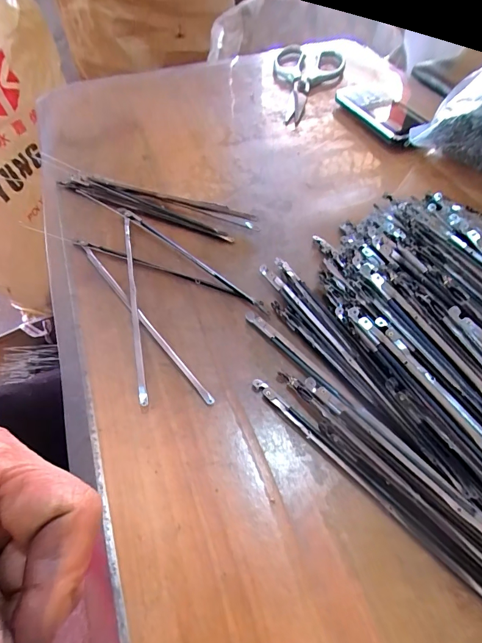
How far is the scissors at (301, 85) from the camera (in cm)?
48.4
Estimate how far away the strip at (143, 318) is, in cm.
26.8
